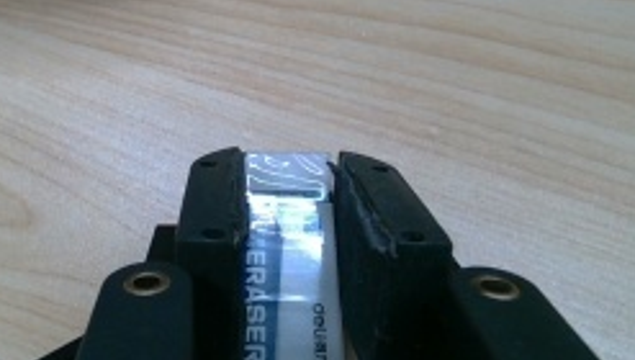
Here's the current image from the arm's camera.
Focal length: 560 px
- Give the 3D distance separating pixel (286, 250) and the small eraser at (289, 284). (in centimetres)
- 0.6 centimetres
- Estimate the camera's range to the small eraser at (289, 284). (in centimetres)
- 8.6 centimetres
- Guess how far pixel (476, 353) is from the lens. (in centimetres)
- 6.4 centimetres
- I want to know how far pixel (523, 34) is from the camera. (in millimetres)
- 154 millimetres
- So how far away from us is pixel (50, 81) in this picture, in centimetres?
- 13.1 centimetres
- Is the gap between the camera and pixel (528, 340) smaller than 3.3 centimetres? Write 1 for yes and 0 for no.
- 0
